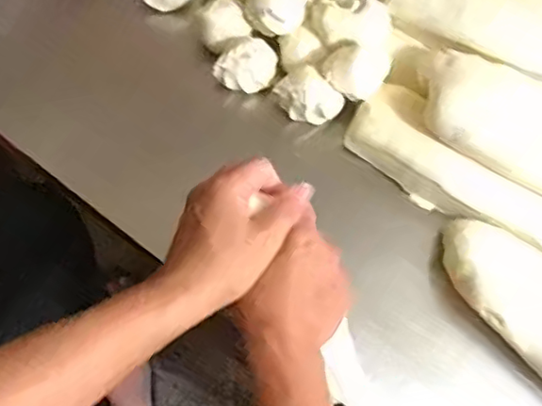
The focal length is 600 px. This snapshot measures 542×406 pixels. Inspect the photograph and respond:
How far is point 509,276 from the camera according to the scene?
60.7 centimetres

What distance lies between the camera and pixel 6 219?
2.037 feet

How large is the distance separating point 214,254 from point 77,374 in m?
0.121

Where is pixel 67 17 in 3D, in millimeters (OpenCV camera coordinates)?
(-292, -263, 832)

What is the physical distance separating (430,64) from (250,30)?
0.188m

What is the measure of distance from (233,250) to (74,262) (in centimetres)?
29.9

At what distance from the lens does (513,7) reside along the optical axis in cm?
69.1

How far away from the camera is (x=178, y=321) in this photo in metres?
0.410

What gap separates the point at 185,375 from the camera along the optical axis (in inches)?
41.76

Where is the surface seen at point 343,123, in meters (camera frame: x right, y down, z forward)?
(0.073, -0.084, 0.648)

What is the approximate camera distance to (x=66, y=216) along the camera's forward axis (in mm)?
647

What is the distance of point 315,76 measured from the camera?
615 millimetres

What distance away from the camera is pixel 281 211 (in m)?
0.459

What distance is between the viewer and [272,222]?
0.451m

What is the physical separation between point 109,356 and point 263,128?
0.339m

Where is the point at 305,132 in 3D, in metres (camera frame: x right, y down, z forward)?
(0.034, -0.076, 0.655)
